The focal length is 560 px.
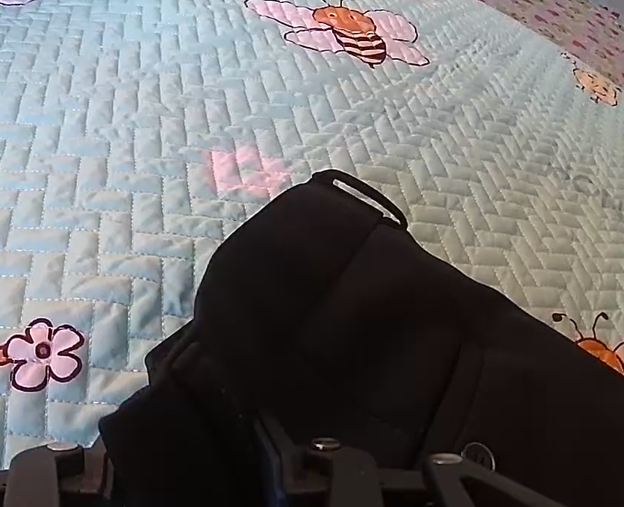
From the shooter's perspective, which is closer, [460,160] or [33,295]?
[33,295]

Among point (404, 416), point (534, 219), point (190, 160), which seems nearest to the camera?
point (404, 416)

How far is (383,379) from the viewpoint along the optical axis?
18.9 cm

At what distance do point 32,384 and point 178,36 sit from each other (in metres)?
0.307

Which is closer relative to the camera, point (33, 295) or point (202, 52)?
point (33, 295)

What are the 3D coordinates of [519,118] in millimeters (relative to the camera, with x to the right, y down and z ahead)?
(194, -123, 474)

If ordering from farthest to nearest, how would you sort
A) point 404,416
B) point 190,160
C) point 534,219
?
point 534,219, point 190,160, point 404,416

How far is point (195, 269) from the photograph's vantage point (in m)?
0.244

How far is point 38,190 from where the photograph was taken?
24.7 cm

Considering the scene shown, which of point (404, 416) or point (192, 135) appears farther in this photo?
point (192, 135)

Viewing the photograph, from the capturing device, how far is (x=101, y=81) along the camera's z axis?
32.7 cm

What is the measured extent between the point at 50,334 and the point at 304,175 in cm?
17.4

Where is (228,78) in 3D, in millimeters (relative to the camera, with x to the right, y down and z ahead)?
(-54, -123, 370)

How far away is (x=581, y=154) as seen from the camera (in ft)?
1.538

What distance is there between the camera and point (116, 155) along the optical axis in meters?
0.281

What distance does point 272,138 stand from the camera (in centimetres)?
33.4

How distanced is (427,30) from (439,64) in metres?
0.086

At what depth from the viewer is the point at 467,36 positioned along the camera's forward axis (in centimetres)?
58.8

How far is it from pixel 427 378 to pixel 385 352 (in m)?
0.020

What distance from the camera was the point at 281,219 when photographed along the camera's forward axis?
214 millimetres

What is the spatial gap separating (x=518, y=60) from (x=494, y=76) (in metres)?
0.096

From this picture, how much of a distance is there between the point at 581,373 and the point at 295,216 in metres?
0.141

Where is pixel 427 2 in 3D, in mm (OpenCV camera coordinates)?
(159, -314, 643)
